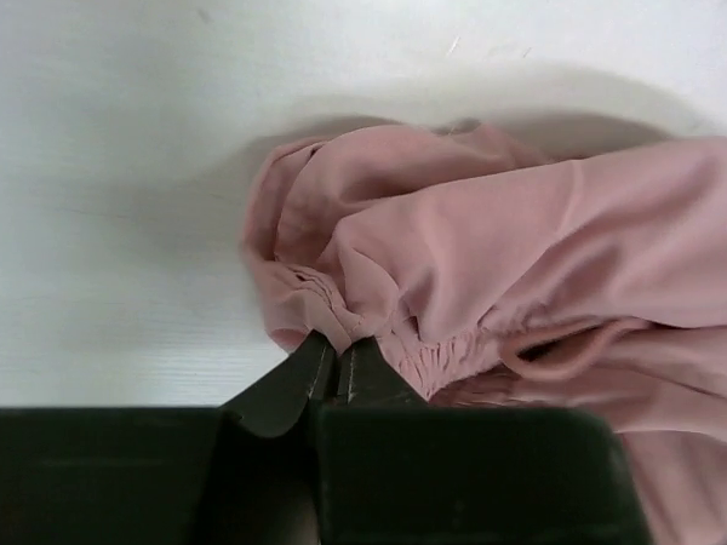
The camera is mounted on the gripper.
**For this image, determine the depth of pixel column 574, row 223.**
16.7 cm

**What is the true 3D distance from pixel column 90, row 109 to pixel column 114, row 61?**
1.7 cm

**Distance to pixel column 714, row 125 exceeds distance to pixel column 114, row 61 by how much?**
7.9 cm

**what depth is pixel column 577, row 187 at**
16.4 cm

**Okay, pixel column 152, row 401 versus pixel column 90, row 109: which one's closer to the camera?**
pixel column 90, row 109

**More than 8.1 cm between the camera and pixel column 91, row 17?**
yes

